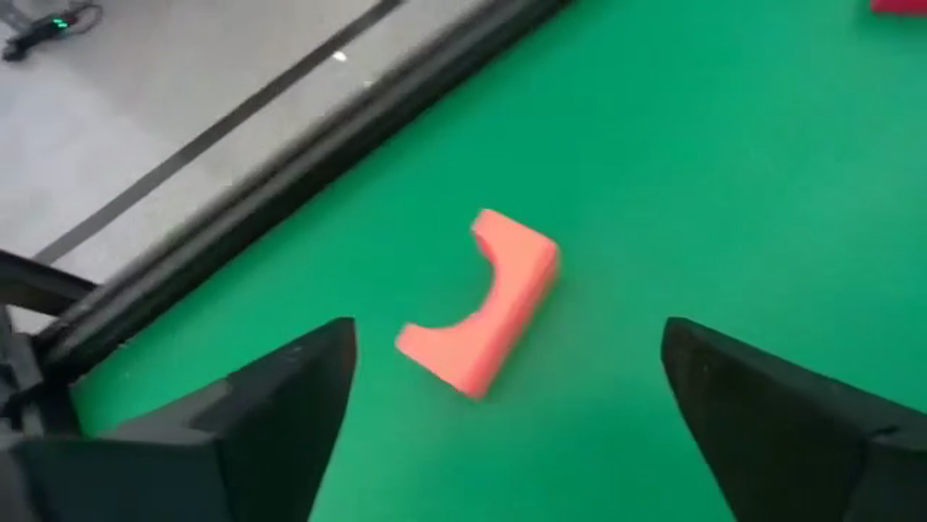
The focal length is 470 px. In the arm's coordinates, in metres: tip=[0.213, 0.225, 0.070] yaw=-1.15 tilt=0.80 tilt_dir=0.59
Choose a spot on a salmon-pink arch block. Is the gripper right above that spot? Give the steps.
Salmon-pink arch block: pixel (461, 350)
Going straight down, the gripper lands at: (529, 397)
Error right in the image ≈ -0.019 m
Error up in the image ≈ 0.011 m
Image right, in the arm's axes = (cos(yaw), sin(yaw)) = (cos(-1.15), sin(-1.15)) = (0.408, -0.913)
Image up, in the arm's axes = (-sin(yaw), cos(yaw)) = (0.913, 0.408)
Move = error right · image right + error up · image up = -0.019 · (0.408, -0.913) + 0.011 · (0.913, 0.408) = (0.002, 0.022) m
Target = tip + move = (0.213, 0.225) + (0.002, 0.022) = (0.215, 0.247) m
Length of the move = √(0.002² + 0.022²) = 0.022 m
Lined up (within 0.02 m)? 0.022 ≥ 0.02, so no
